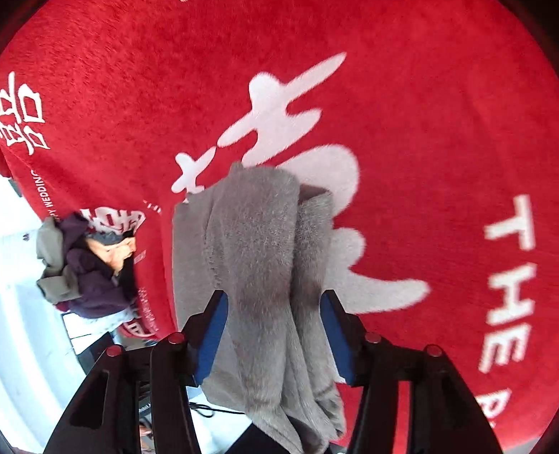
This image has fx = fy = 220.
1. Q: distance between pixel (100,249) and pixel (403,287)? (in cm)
103.0 cm
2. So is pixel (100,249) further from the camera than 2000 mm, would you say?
No
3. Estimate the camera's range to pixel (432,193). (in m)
0.108 m
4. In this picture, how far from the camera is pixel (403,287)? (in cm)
11.7 cm
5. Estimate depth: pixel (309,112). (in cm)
17.0 cm
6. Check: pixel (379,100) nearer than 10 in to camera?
Yes
